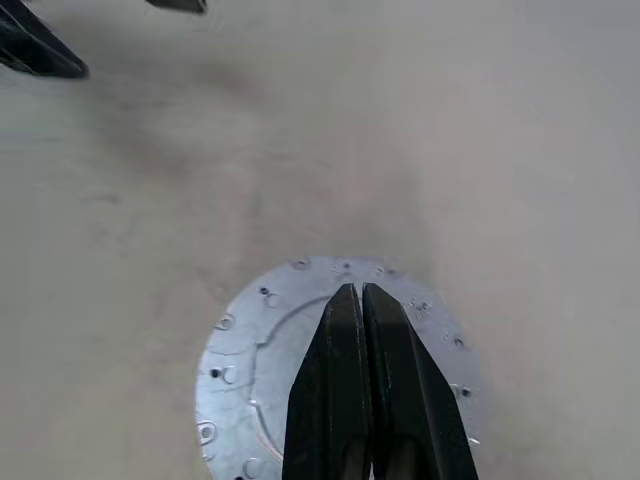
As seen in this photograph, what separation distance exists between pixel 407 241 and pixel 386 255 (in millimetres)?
16

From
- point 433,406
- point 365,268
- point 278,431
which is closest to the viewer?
point 433,406

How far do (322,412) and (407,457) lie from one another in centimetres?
1.4

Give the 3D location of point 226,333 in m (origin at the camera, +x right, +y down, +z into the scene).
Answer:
(-0.027, 0.029, 0.121)

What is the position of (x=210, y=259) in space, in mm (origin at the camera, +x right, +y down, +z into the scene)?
(-51, 10, 196)

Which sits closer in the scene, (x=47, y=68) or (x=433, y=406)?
(x=433, y=406)

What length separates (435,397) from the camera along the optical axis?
6.5cm

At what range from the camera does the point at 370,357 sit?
0.240 feet

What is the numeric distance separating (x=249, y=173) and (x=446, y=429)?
0.19 m

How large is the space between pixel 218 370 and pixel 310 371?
0.06 meters

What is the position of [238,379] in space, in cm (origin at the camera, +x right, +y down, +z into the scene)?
(-2.2, 4.0, 11.3)

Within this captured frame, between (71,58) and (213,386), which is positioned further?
(71,58)

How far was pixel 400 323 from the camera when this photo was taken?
7.7 centimetres

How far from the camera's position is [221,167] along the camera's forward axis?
0.23 meters

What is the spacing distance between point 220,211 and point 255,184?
0.086 feet

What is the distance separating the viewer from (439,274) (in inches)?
7.79

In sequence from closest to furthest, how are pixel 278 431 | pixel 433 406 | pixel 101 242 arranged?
1. pixel 433 406
2. pixel 278 431
3. pixel 101 242

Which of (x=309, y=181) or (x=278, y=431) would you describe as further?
(x=309, y=181)

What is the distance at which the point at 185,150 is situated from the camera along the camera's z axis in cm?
23.4

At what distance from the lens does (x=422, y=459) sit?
58 mm

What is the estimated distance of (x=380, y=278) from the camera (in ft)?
0.45

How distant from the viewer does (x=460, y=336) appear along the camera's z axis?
0.429ft

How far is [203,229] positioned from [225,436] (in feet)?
0.39
